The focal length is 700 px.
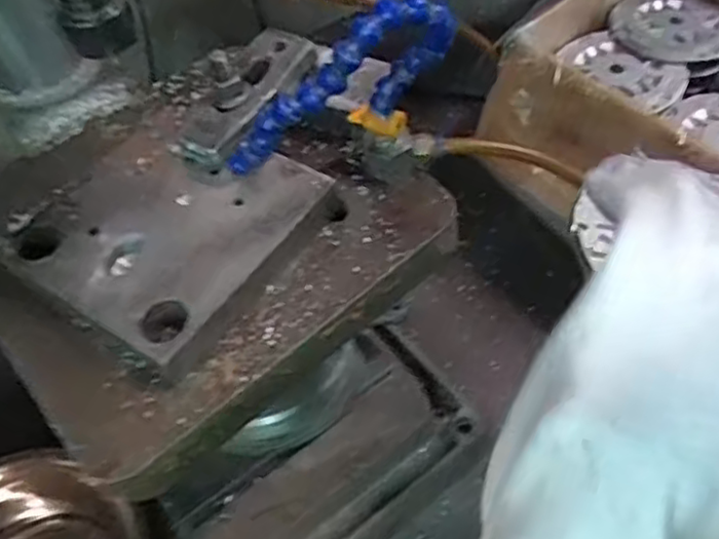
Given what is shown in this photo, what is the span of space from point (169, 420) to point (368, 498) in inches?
11.42

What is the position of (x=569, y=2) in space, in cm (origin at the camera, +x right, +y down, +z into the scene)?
(21.8, -27.8, 71.2)

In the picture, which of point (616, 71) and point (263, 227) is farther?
point (616, 71)

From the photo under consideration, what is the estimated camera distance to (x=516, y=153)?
46.1 centimetres

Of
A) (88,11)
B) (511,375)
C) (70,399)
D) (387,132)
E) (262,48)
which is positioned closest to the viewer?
(88,11)

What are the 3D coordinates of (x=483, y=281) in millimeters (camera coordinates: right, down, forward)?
(141, 14, 790)

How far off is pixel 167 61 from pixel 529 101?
64.7cm

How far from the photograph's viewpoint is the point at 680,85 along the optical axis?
684 mm

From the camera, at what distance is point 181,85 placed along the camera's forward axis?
21.50 inches

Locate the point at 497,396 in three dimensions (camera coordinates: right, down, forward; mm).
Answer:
(140, 129, 705)

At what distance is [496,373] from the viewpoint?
708mm

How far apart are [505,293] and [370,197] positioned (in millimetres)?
370

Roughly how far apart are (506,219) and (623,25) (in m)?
0.245

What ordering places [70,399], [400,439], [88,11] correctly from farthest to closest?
[400,439]
[70,399]
[88,11]

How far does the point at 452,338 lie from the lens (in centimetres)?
74.7

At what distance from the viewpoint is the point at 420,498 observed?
2.076 feet

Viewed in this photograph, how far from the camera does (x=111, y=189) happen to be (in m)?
0.461

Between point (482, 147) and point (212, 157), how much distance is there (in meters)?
0.174

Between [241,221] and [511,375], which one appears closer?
[241,221]

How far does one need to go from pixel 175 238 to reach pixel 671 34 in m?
0.572

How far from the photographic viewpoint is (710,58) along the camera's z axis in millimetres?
694

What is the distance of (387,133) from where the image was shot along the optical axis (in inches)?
17.22

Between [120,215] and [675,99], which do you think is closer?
[120,215]
